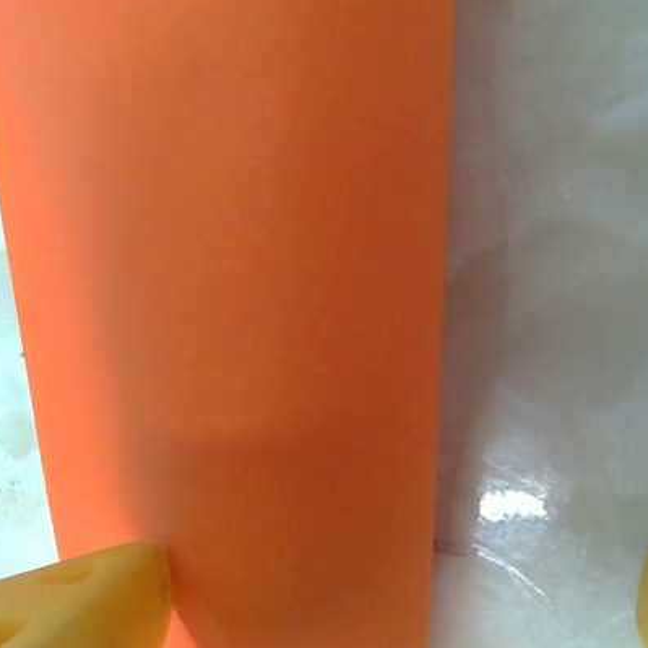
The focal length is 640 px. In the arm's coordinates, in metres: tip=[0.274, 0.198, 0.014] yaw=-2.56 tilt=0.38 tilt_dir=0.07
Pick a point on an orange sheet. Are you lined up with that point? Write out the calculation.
Orange sheet: pixel (218, 106)
Going straight down, the gripper lands at: (409, 573)
Error right in the image ≈ -0.018 m
Error up in the image ≈ 0.063 m
Image right, in the arm's axes = (cos(yaw), sin(yaw)) = (cos(-2.56), sin(-2.56)) = (-0.836, -0.549)
Image up, in the arm's axes = (-sin(yaw), cos(yaw)) = (0.549, -0.836)
Move = error right × image right + error up × image up = -0.018 × (-0.836, -0.549) + 0.063 × (0.549, -0.836) = (0.050, -0.043) m
Goal = tip + move = (0.274, 0.198) + (0.050, -0.043) = (0.324, 0.155) m
Distance to move = √(0.050² + (-0.043)²) = 0.066 m
Lined up (within 0.02 m)? 0.066 ≥ 0.02, so no
